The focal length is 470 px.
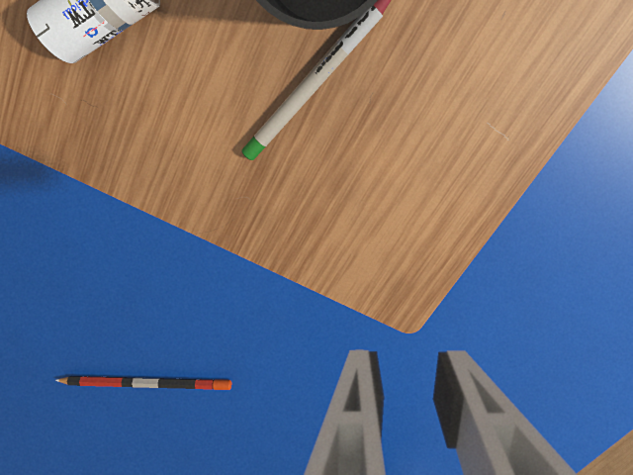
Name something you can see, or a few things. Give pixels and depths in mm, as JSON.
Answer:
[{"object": "pencil", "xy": [146, 382], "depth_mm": 379}, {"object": "pen", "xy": [315, 78], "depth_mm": 271}, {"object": "battery", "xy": [83, 23], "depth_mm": 244}]

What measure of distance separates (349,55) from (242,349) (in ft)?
0.76

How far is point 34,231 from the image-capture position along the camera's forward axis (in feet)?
1.09

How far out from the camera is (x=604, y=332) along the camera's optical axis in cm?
34.9

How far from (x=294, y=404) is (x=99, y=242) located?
0.660 ft

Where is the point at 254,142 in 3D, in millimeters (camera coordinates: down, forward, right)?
(-59, 289, -38)

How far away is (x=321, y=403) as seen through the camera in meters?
0.39

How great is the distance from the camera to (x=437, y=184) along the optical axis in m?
0.31

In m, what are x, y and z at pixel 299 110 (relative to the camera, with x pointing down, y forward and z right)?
(-0.079, 0.289, -0.011)

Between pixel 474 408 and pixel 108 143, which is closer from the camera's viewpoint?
pixel 474 408

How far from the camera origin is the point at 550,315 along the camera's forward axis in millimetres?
345

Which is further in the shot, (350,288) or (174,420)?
(174,420)

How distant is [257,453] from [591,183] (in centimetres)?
34.5

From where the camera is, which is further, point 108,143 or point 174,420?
point 174,420

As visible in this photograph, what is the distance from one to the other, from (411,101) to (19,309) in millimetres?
329

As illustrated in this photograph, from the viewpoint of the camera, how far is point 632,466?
1.35 metres

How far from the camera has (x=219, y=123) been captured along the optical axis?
294 millimetres

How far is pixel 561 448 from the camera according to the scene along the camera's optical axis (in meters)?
0.40
